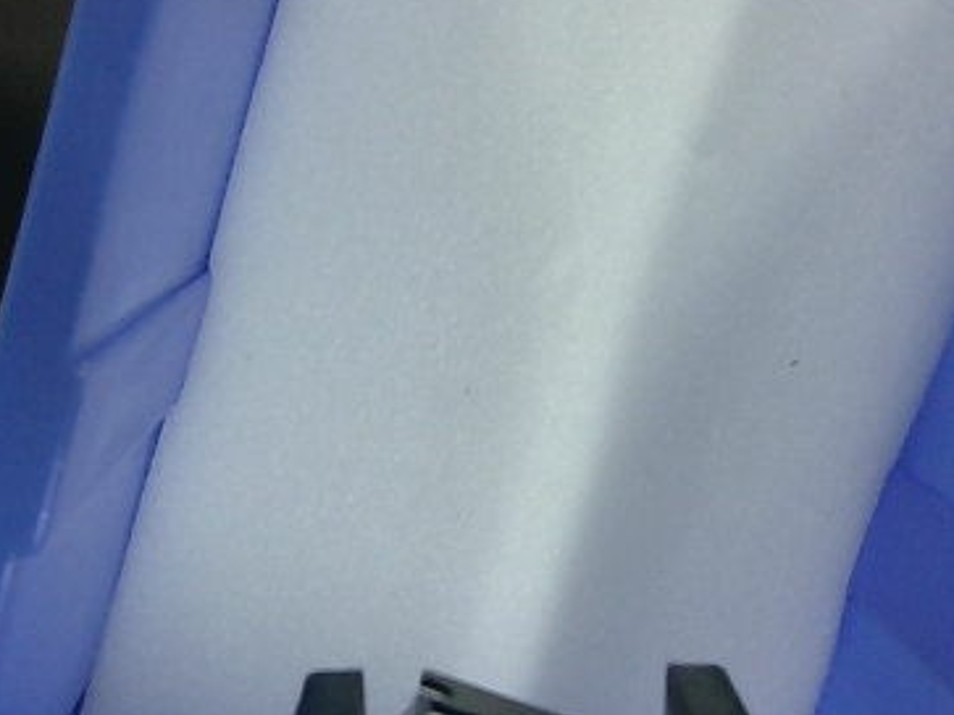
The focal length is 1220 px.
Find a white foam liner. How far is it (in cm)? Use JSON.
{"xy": [626, 269], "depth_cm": 29.0}
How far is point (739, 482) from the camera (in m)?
0.297
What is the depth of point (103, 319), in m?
0.198
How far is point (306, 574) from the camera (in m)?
0.297
